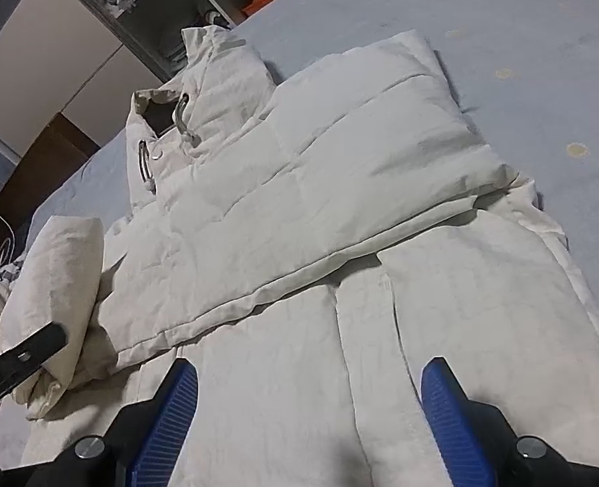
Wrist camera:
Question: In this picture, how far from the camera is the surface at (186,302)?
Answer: 11.8 inches

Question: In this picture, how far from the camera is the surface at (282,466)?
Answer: 6.6 inches

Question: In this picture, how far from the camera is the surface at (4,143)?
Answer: 65.2 inches

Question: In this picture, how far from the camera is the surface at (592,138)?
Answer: 8.1 inches

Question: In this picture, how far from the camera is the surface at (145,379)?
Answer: 11.9 inches

